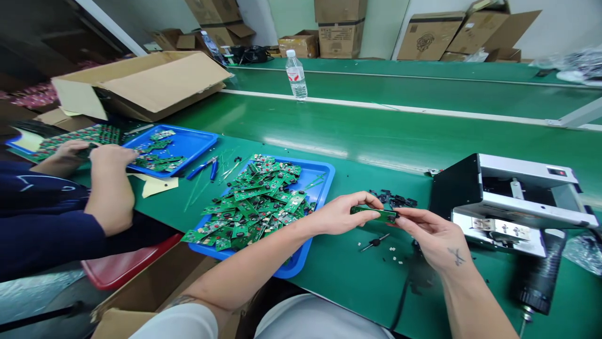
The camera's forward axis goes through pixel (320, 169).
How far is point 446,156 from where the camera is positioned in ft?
1.522

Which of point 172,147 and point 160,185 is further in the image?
point 172,147

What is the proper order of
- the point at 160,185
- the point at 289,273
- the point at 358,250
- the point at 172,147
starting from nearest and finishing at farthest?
the point at 289,273
the point at 358,250
the point at 160,185
the point at 172,147

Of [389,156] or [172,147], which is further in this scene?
[172,147]

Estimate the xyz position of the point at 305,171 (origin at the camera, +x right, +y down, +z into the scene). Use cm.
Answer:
(-4.6, 0.8, 44.2)

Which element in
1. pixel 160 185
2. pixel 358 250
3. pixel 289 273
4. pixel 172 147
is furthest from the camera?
pixel 172 147

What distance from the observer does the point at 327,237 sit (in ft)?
1.066

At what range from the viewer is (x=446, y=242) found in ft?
0.688

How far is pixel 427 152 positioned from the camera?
0.475m

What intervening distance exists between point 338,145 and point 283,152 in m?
0.195

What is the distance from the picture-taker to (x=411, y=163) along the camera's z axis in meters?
0.451

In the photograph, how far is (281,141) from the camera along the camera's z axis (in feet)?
1.780

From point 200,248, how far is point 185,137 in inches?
22.42

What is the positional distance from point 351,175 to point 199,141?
1.965ft

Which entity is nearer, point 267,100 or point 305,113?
point 305,113

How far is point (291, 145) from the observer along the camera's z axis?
1.728ft

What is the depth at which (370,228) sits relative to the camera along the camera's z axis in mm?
334

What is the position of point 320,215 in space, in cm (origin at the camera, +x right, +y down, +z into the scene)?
(-0.1, 9.8, 23.6)

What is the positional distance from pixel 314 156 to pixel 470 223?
1.341 feet

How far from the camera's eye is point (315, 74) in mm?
1120

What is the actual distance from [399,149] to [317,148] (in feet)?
0.906

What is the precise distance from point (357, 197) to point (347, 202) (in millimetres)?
24

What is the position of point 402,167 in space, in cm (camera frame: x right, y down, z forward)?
(24.4, -0.7, 44.3)
